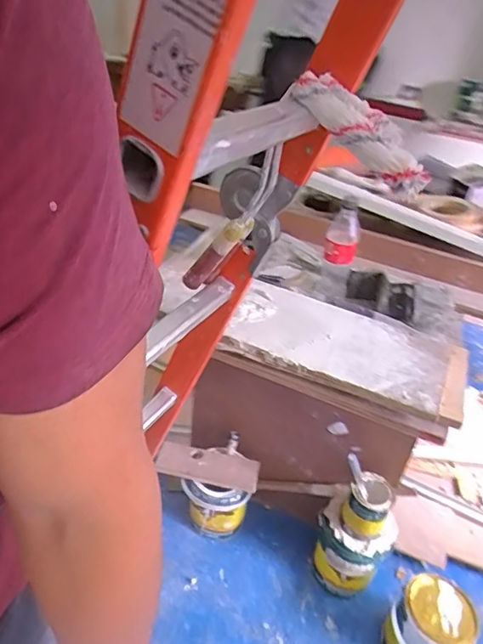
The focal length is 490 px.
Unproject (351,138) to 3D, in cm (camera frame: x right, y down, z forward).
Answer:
(10.4, -17.4, 46.8)

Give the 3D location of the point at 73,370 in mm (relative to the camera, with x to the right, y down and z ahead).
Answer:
(-75, 21, 219)

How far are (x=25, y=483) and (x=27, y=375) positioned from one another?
0.084 meters

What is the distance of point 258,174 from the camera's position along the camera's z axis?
59.9cm

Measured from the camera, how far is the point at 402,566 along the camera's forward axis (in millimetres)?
1339

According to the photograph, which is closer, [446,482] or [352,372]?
[352,372]

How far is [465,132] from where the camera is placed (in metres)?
2.126

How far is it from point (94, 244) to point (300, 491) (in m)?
1.286

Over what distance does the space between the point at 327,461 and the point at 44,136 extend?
4.063 feet

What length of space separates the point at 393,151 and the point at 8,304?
392 mm

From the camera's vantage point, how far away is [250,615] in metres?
1.217

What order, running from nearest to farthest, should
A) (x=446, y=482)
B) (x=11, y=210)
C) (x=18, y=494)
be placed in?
1. (x=11, y=210)
2. (x=18, y=494)
3. (x=446, y=482)

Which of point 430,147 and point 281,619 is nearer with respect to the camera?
point 281,619

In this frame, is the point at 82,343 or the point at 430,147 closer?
the point at 82,343

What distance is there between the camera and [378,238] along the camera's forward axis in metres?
1.158

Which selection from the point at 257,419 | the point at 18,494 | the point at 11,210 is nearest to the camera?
the point at 11,210

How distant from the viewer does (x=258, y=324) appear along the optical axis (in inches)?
35.77

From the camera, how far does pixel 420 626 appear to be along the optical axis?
1057 mm

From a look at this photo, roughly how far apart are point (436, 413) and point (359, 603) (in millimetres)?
750

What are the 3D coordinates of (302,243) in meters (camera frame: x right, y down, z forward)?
(0.146, -0.188, 1.183)

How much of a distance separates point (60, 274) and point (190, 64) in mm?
148

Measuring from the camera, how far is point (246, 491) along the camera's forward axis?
50.78 inches

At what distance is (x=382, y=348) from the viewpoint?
34.47 inches
